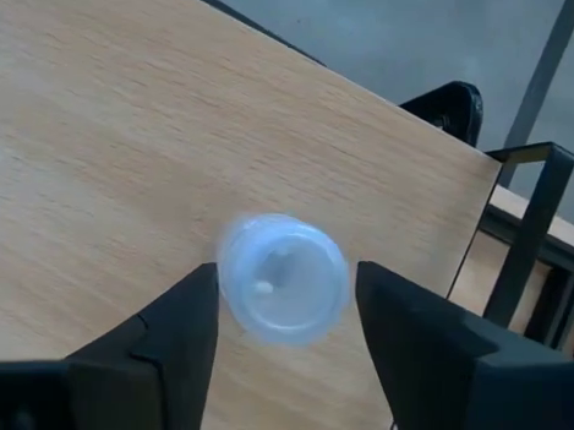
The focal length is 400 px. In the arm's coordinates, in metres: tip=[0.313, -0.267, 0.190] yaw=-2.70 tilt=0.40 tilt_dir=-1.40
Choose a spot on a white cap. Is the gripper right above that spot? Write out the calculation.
White cap: at (282, 264)
Spot straight below the gripper: (286, 272)
Offset right in the picture ≈ -0.001 m
Offset up in the picture ≈ 0.002 m
Picture right, in the arm's axes = (cos(yaw), sin(yaw)) = (cos(-2.70), sin(-2.70)) = (-0.904, -0.427)
Picture up, in the arm's axes = (-sin(yaw), cos(yaw)) = (0.427, -0.904)
Move = offset right · picture right + offset up · picture up = -0.001 · (-0.904, -0.427) + 0.002 · (0.427, -0.904) = (0.002, -0.001) m
Goal = tip + move = (0.313, -0.267) + (0.002, -0.001) = (0.315, -0.268) m
Length of the move = √(0.002² + (-0.001)²) = 0.002 m
Lined up (within 0.02 m)? 0.002 < 0.02, so yes
